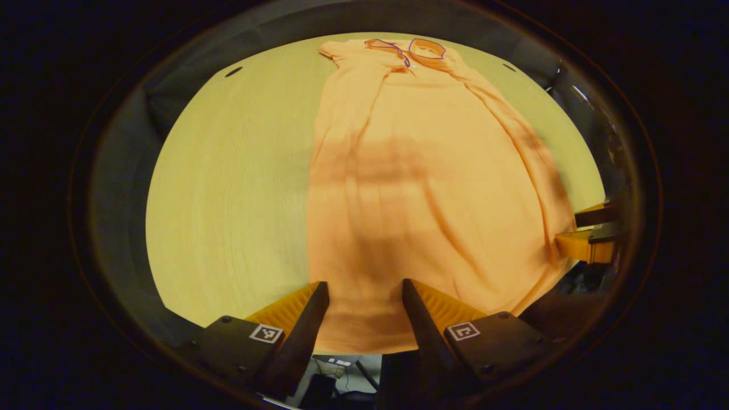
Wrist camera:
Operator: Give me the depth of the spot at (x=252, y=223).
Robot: Roughly 14.3 centimetres.
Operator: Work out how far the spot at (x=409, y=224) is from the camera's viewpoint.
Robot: Roughly 13.6 centimetres.
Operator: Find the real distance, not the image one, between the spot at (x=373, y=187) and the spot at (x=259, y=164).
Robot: Roughly 11.7 centimetres.
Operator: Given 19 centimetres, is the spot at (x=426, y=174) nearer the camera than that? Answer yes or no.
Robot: Yes.
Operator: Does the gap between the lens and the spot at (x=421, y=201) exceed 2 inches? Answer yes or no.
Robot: Yes.
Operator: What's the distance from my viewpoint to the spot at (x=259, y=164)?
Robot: Roughly 15.7 centimetres.
